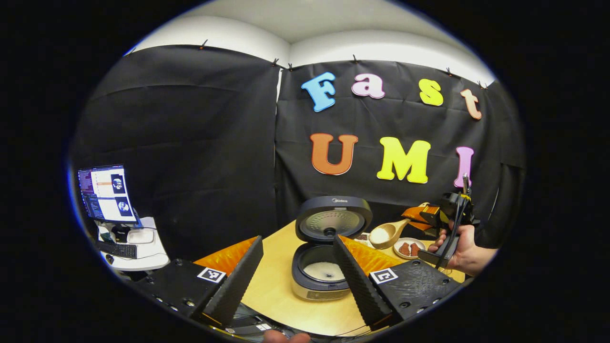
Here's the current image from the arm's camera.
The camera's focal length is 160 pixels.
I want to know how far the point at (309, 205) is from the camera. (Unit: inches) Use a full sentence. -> From the viewpoint of this photo, the point at (309, 205) is 14.0 in away.
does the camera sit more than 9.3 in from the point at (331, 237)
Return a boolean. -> True
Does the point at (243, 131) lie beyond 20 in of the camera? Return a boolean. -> True
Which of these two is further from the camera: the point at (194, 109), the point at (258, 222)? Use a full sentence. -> Of the point at (194, 109) and the point at (258, 222), the more remote from the camera is the point at (258, 222).
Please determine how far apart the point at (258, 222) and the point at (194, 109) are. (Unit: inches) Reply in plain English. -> Straight-line distance, the point at (258, 222) to the point at (194, 109): 37.3 in.
